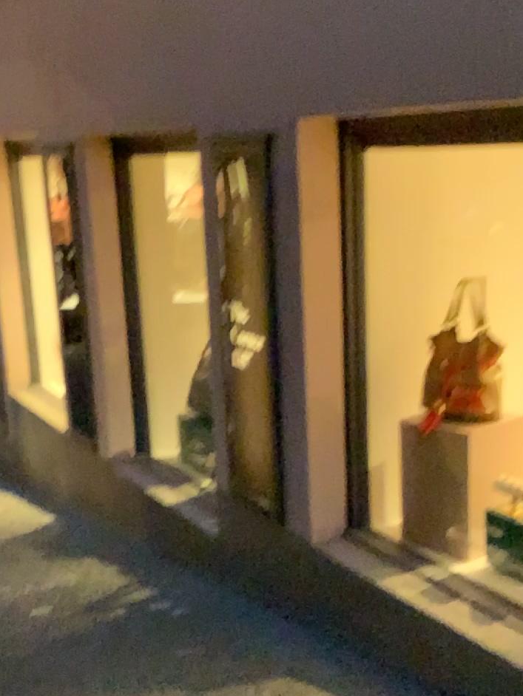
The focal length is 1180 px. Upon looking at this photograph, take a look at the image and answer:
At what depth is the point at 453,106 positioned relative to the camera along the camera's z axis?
3.26 m

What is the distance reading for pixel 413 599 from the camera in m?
3.77

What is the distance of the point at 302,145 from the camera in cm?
405

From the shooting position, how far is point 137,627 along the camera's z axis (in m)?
4.40

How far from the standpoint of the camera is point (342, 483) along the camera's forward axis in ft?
14.1

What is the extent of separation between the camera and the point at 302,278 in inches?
164

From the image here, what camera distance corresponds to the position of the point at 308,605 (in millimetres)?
4438

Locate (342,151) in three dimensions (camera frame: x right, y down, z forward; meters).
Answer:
(0.26, -0.65, 4.03)

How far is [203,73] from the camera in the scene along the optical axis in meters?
4.64

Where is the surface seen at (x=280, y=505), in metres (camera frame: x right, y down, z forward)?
(0.07, 0.59, 4.42)

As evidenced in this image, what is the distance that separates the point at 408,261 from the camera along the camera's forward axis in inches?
170
